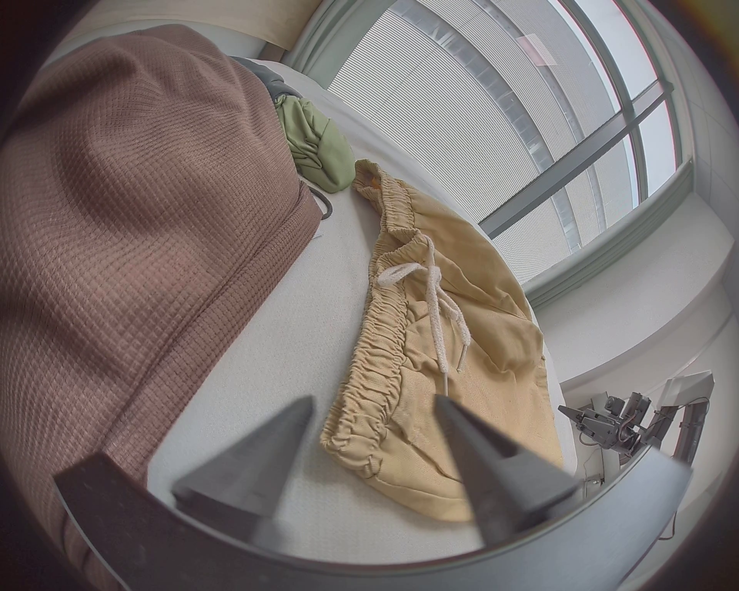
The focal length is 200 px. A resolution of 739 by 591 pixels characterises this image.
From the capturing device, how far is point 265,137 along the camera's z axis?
0.10 metres

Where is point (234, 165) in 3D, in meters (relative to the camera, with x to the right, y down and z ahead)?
(-0.062, -0.060, 0.070)

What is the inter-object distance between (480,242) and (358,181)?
15.2 centimetres

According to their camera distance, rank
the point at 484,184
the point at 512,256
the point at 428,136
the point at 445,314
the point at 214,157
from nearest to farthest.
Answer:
the point at 214,157, the point at 445,314, the point at 428,136, the point at 484,184, the point at 512,256

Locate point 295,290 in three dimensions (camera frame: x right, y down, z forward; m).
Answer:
(-0.043, -0.003, 0.110)

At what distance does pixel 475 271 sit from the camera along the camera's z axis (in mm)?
188

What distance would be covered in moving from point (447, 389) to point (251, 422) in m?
0.12

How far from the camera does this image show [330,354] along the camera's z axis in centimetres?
10.4

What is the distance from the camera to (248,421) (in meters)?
0.06

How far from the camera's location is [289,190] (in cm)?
10.9

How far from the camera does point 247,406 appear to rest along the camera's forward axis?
2.59 inches

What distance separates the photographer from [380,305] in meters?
0.13

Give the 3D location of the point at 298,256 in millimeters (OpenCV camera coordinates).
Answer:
(-43, -24, 114)

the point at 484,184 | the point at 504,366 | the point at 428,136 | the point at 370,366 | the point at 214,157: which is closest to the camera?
the point at 214,157

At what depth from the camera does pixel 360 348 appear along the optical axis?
0.356ft

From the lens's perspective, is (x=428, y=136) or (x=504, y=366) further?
(x=428, y=136)

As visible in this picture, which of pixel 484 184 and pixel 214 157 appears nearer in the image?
pixel 214 157

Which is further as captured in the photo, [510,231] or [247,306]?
[510,231]

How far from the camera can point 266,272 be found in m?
0.09

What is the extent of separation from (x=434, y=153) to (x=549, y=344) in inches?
73.64

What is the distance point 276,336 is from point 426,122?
4.211 feet

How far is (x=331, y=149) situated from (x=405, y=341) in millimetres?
189

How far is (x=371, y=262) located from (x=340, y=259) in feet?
0.09
